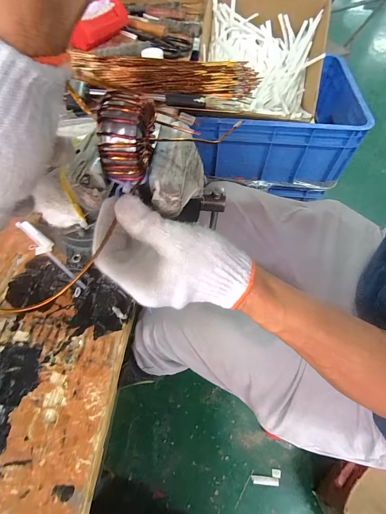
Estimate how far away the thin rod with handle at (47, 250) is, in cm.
32.4
